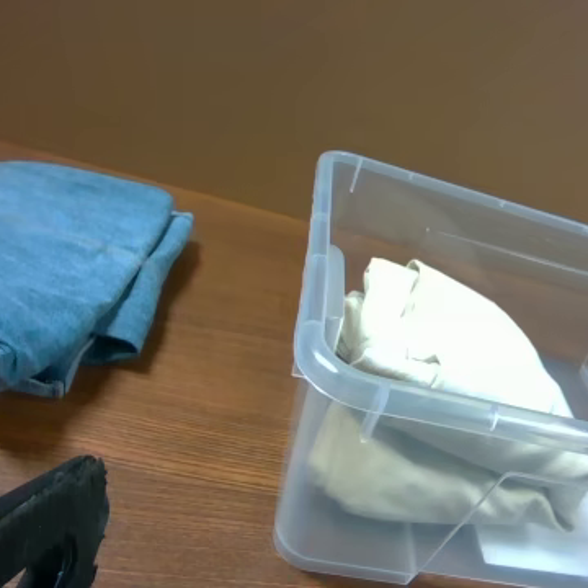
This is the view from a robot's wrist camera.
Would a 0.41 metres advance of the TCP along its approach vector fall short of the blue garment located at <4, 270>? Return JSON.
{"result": false}
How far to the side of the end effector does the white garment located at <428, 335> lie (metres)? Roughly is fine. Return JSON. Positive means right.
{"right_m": 0.04}
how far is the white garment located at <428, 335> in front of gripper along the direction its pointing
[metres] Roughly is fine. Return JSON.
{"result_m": 0.22}
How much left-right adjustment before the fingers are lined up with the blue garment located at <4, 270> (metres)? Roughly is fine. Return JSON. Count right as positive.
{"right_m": -0.21}
